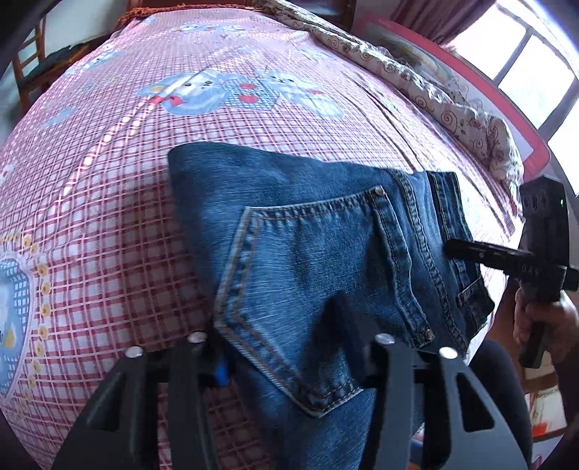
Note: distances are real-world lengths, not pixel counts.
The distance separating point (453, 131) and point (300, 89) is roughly 21.7 in.
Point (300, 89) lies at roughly 12.6 in from the camera.
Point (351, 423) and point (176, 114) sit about 12.5 in from each other.
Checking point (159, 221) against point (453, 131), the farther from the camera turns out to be point (453, 131).
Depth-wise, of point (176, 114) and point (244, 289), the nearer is point (244, 289).
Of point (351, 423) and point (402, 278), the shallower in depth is point (351, 423).
